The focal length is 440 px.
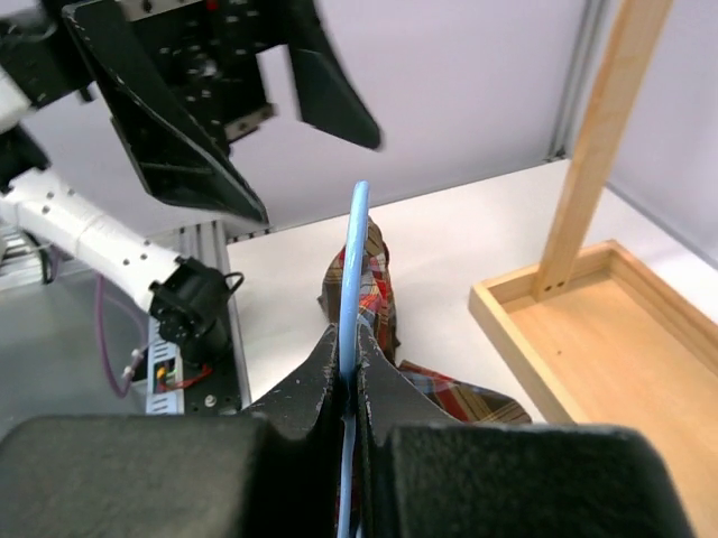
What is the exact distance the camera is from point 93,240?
18.73 inches

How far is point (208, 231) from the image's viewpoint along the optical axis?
0.804 metres

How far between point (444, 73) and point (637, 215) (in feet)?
1.377

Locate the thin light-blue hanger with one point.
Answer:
(357,247)

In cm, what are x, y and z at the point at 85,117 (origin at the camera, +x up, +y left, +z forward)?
(23.0, 40.3, 64.1)

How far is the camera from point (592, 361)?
555mm

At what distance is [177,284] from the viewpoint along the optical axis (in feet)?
1.642

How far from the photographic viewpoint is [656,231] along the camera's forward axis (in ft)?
2.391

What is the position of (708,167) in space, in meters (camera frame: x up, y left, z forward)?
(0.161, -0.534, 0.663)

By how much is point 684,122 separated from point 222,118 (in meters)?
0.737

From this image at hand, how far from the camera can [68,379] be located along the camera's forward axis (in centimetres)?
59.1

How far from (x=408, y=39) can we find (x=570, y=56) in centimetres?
34.0

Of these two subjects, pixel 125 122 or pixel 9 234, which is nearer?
pixel 125 122

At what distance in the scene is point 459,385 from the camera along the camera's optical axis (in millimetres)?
498

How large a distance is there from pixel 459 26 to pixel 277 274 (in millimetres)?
507

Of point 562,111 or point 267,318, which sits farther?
point 562,111

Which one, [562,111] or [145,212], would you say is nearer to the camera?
[145,212]

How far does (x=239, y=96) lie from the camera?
0.889 ft
